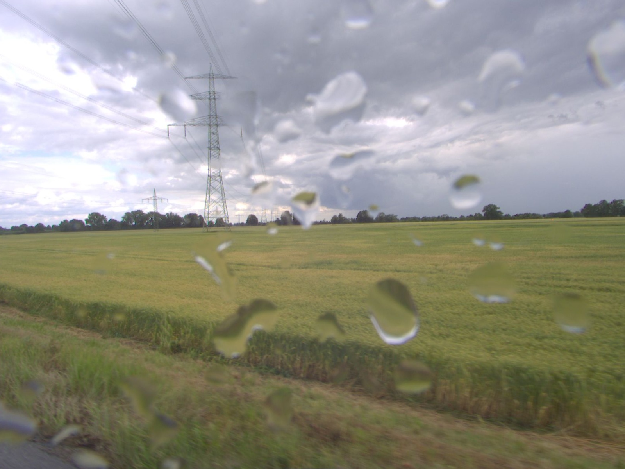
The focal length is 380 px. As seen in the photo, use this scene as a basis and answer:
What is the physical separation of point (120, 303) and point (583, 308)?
11929 mm

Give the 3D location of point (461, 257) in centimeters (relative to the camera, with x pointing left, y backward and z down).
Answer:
(-1014, -2606, 153)

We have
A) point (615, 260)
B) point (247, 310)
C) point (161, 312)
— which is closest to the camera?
point (161, 312)

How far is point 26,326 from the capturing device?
8083mm

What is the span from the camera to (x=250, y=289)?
13972 millimetres

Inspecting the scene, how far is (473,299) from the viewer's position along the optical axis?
11.0 m

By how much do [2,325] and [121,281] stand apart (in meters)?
8.97

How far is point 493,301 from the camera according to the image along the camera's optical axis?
1081 centimetres

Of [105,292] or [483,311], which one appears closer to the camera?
[483,311]

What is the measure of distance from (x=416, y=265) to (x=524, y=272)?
5865mm

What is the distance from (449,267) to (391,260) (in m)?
5.98

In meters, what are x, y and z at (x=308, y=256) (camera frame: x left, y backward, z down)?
(0.30, -30.07, 1.69)

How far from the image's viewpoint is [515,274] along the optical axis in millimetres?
16695

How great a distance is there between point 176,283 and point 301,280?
5.09 metres

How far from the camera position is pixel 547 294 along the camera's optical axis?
11766 mm

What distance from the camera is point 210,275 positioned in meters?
18.2

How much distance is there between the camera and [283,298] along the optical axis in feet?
39.6

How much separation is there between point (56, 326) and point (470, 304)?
36.6 ft

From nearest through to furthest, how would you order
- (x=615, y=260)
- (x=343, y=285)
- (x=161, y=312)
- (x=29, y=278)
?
(x=161, y=312)
(x=343, y=285)
(x=29, y=278)
(x=615, y=260)

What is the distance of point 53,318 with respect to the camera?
11.1 meters

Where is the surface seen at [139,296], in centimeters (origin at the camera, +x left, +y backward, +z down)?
(555, -1225, 190)

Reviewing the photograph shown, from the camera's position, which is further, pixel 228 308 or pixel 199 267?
pixel 199 267

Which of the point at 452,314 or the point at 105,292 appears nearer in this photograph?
the point at 452,314
